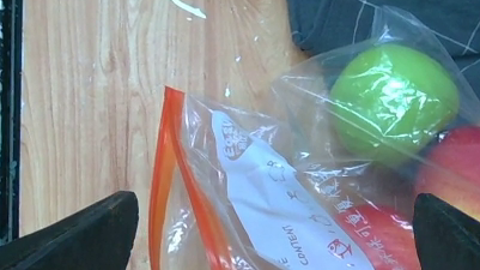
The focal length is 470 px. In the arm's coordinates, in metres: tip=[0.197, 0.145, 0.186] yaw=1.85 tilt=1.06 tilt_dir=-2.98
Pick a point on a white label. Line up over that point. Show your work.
White label: at (292, 232)
Spot straight below the gripper: (244, 215)
Offset right in the image ≈ 0.024 m
Offset up in the image ≈ -0.009 m
Image right, in the arm's axes = (cos(yaw), sin(yaw)) = (cos(1.85), sin(1.85)) = (-0.276, 0.961)
Image up, in the arm's axes = (-sin(yaw), cos(yaw)) = (-0.961, -0.276)
Move = offset right · image right + offset up · image up = 0.024 · (-0.276, 0.961) + (-0.009) · (-0.961, -0.276) = (0.002, 0.026) m
Target = tip + move = (0.197, 0.145) + (0.002, 0.026) = (0.199, 0.171) m
Distance to move = √(0.002² + 0.026²) = 0.026 m
Lined up already (within 0.02 m)? 0.026 ≥ 0.02, so no
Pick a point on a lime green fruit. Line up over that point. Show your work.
Lime green fruit: at (394, 96)
Spot straight below the gripper: (244, 215)
Offset right in the image ≈ 0.086 m
Offset up in the image ≈ 0.068 m
Image right, in the arm's axes = (cos(yaw), sin(yaw)) = (cos(1.85), sin(1.85)) = (-0.276, 0.961)
Image up, in the arm's axes = (-sin(yaw), cos(yaw)) = (-0.961, -0.276)
Move = offset right · image right + offset up · image up = 0.086 · (-0.276, 0.961) + 0.068 · (-0.961, -0.276) = (-0.089, 0.064) m
Target = tip + move = (0.197, 0.145) + (-0.089, 0.064) = (0.108, 0.209) m
Distance to move = √((-0.089)² + 0.064²) = 0.110 m
Lined up already (within 0.02 m)? 0.110 ≥ 0.02, so no
